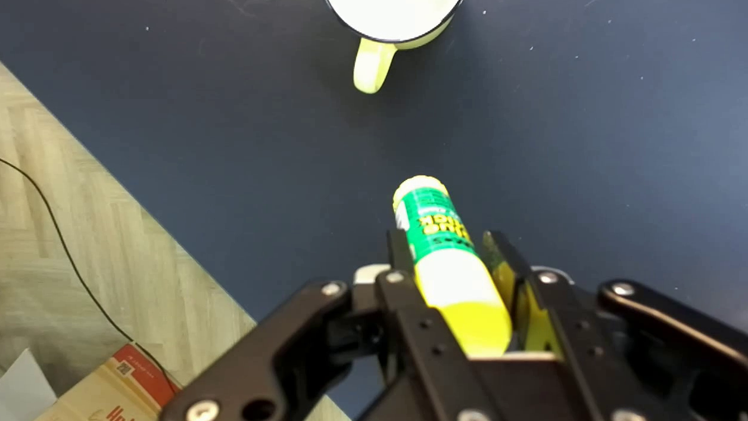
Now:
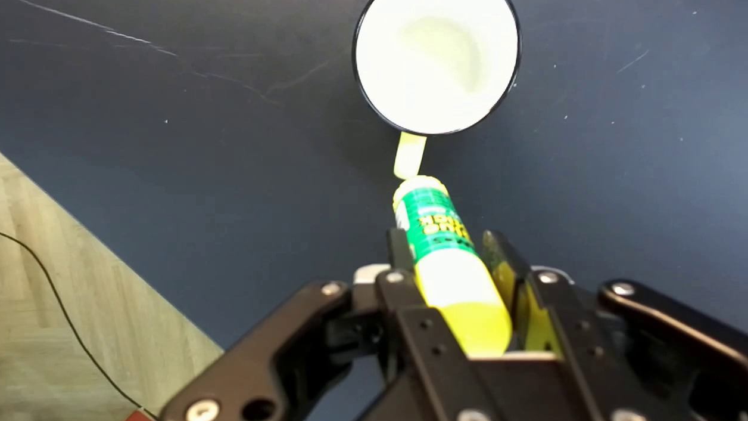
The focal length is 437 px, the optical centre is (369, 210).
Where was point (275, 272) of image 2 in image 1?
[245, 185]
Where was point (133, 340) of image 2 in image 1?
[128, 277]
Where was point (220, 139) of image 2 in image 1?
[198, 50]
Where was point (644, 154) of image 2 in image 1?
[603, 91]
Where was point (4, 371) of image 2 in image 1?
[4, 297]
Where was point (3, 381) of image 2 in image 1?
[3, 306]
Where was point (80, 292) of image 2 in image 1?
[79, 226]
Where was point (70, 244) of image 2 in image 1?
[71, 178]
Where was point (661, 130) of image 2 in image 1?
[621, 67]
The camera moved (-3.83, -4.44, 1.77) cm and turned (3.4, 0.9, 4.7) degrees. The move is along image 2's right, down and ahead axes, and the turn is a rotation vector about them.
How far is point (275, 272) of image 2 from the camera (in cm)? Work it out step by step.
In image 1: (245, 185)
Lens distortion: small
Without the rotation = (245, 185) rotated by (-3.4, -0.9, -4.7) degrees = (237, 221)
Disparity in y = 221 - 272 = -51 px
Pixels from centre = 221 - 210 = 11 px
Depth = (focal length * move down - pixels from centre * move ahead) / disparity = (437 * (-4.44) - 11 * 1.77) / (-51) = (-1940.28 - 19.47) / (-51) = -1959.75 / (-51) = 38.4 cm
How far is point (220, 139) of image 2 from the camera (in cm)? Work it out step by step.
In image 1: (198, 50)
Lens distortion: small
Without the rotation = (198, 50) rotated by (-3.4, -0.9, -4.7) degrees = (182, 92)
Disparity in y = 92 - 139 = -47 px
Pixels from centre = 92 - 210 = -118 px
Depth = (focal length * move down - pixels from centre * move ahead) / disparity = (437 * (-4.44) - (-118) * 1.77) / (-47) = (-1940.28 - (-208.86)) / (-47) = -1731.42 / (-47) = 36.8 cm
